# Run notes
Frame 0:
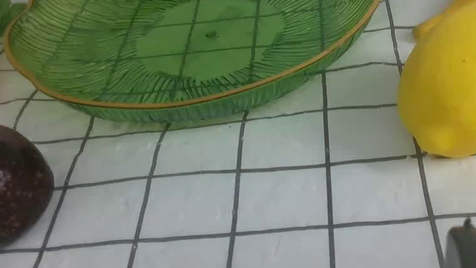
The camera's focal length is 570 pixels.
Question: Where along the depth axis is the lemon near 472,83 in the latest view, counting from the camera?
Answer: 24.6 centimetres

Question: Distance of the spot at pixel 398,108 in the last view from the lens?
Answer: 29.3 centimetres

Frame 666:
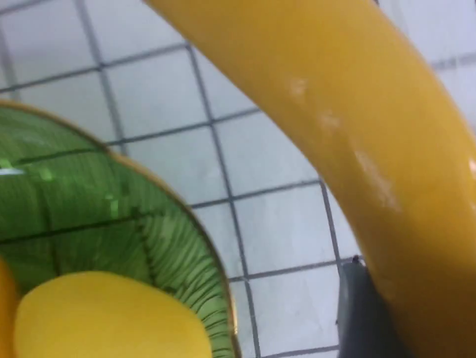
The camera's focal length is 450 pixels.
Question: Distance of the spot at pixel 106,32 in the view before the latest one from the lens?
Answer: 44.3 centimetres

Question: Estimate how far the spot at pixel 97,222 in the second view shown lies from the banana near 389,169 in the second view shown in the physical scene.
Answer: 19.8 centimetres

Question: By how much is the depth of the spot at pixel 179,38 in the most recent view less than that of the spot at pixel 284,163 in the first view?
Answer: 5.9 centimetres

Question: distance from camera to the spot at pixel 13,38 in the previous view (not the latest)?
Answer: 39.3 centimetres

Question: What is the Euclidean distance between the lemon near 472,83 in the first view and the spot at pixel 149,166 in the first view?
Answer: 17.7 centimetres

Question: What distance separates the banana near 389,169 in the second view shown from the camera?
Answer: 7.4 centimetres

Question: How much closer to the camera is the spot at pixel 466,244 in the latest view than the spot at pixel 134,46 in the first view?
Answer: 35.3 centimetres

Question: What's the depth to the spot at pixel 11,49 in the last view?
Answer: 25.5 centimetres

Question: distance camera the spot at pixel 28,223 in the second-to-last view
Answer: 29.5 centimetres

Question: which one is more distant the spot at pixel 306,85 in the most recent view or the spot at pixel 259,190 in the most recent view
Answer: the spot at pixel 259,190 in the most recent view

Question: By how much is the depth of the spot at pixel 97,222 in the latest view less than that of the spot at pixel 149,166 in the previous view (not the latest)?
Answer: 8.4 centimetres

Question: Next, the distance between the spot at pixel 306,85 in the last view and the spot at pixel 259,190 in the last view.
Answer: 16.4 centimetres

